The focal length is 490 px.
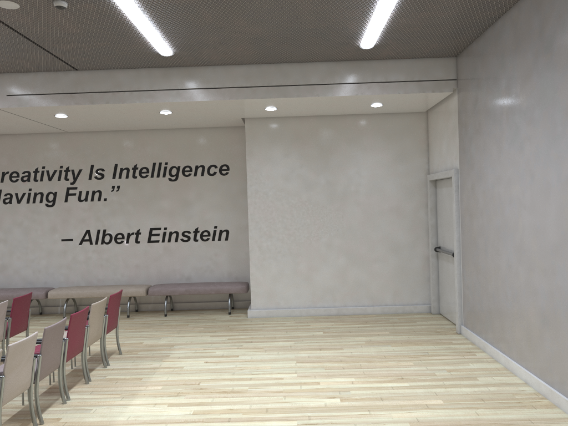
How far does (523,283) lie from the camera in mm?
5223

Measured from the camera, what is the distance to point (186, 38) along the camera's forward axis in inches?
233

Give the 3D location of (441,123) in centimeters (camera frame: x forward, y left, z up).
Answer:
(785, -251, 143)

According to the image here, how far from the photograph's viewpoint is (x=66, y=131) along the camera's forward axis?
9361 mm

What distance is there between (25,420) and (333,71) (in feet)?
18.5

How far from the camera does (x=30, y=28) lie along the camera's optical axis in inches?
214

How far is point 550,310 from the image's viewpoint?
15.4 ft

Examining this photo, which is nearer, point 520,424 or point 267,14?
point 520,424

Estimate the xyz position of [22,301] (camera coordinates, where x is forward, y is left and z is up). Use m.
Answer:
(6.40, 3.40, -1.14)

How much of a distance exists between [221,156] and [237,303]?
2854 millimetres

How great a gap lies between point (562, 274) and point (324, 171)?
15.5ft

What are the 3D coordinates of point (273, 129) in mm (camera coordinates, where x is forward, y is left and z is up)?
(8631, 190, 1473)

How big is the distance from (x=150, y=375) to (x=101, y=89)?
161 inches

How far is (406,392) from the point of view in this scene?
5015mm

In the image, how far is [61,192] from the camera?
31.4 feet

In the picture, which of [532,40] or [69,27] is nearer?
[532,40]

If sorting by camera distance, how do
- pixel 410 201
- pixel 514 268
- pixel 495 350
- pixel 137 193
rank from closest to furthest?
pixel 514 268
pixel 495 350
pixel 410 201
pixel 137 193

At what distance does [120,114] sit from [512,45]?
5.74m

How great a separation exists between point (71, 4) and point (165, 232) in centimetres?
528

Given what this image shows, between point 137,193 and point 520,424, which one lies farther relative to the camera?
point 137,193

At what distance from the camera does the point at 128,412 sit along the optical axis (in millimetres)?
4743

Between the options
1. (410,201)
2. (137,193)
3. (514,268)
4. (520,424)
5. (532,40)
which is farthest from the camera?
(137,193)

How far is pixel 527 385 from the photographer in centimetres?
512
